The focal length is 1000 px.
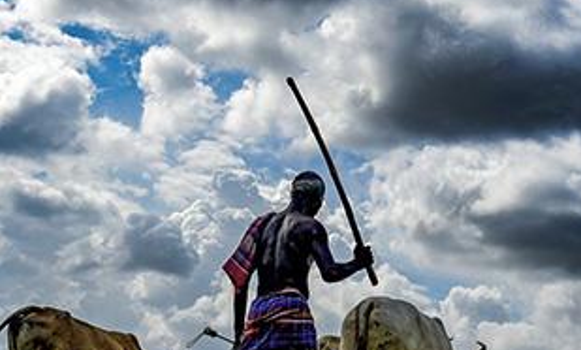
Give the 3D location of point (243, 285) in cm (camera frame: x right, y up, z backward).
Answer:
(-44, -105, -958)

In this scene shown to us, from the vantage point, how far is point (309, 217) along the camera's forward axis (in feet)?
30.9

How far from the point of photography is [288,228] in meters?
9.28

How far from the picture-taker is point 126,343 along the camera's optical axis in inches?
834

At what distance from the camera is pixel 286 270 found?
923 centimetres

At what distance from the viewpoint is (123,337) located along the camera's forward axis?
21.2 m

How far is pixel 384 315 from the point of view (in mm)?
12501

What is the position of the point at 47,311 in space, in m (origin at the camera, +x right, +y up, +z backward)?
(-4.44, -2.52, -18.85)

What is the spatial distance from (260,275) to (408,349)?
3.86 meters

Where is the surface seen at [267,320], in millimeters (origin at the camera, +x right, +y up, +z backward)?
(-196, -1324, -9159)

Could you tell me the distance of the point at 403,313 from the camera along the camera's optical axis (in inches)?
505

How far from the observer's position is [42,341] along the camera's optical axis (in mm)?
18538

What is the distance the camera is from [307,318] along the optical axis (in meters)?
9.21
